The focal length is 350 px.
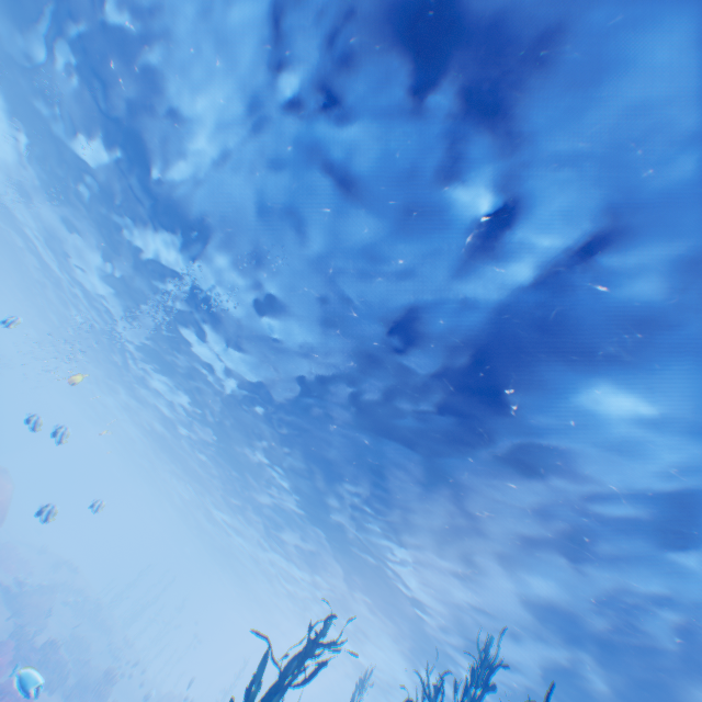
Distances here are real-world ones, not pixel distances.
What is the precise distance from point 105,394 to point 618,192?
148ft

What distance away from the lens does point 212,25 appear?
26.1 feet

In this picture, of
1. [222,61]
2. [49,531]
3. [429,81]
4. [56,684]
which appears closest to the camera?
[429,81]

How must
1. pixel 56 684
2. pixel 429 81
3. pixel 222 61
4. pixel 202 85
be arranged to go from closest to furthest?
1. pixel 429 81
2. pixel 222 61
3. pixel 202 85
4. pixel 56 684

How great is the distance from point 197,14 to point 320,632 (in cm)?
1334

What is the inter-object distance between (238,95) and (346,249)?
446 cm

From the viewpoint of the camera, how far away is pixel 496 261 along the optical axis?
6.82 m

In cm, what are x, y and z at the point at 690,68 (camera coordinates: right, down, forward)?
(417, -347, 432)

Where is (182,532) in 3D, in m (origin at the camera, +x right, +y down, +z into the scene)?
(-27.88, 30.06, 58.12)

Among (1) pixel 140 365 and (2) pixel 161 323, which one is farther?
(1) pixel 140 365

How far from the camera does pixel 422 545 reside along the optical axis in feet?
45.4

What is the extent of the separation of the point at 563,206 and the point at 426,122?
2824 millimetres

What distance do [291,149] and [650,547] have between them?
40.5 ft

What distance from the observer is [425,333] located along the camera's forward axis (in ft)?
28.5

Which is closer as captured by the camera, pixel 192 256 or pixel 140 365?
pixel 192 256

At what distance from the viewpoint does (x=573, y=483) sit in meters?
8.28

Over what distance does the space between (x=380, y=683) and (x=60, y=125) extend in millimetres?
42252

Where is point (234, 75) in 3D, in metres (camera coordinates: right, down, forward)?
(-2.75, -6.50, 8.27)

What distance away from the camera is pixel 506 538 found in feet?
35.0

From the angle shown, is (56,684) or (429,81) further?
(56,684)

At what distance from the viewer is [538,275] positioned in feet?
21.3

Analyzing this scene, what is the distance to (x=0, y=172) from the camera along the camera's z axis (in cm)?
2200

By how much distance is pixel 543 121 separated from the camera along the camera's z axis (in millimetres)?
5379
